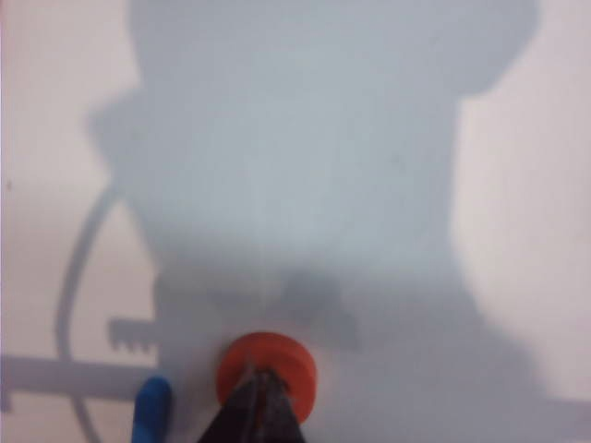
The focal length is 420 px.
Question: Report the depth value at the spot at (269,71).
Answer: about 7.5 centimeters

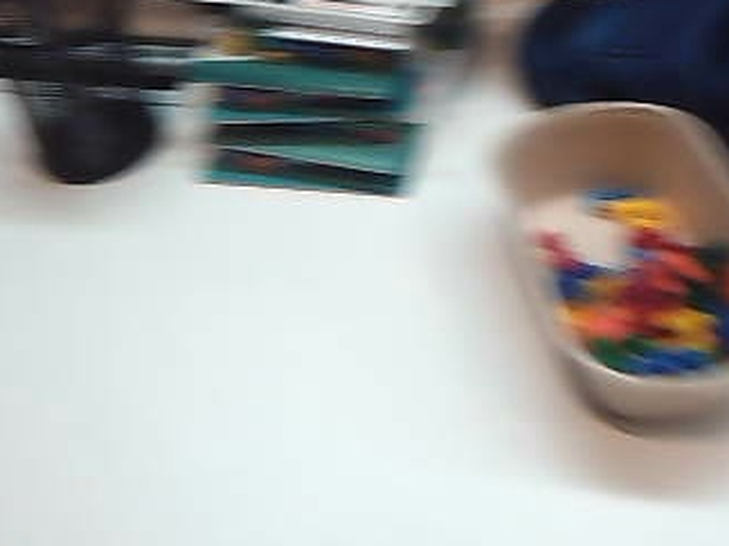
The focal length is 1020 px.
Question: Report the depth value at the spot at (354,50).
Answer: about 60.8 centimeters

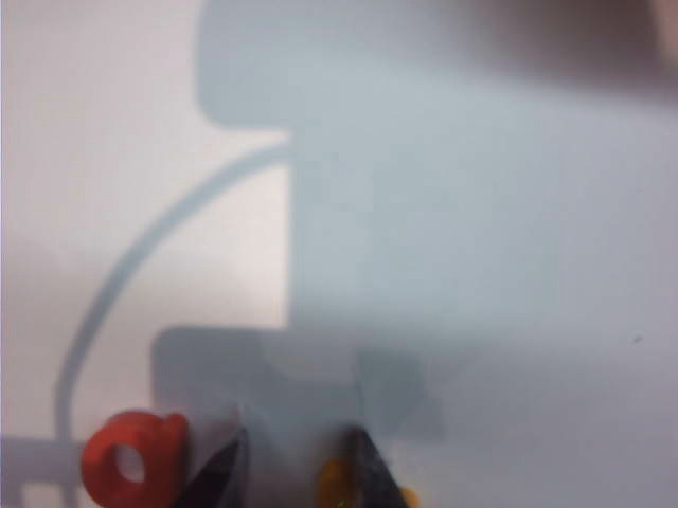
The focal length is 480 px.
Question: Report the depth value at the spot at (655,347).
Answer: about 9.5 centimeters

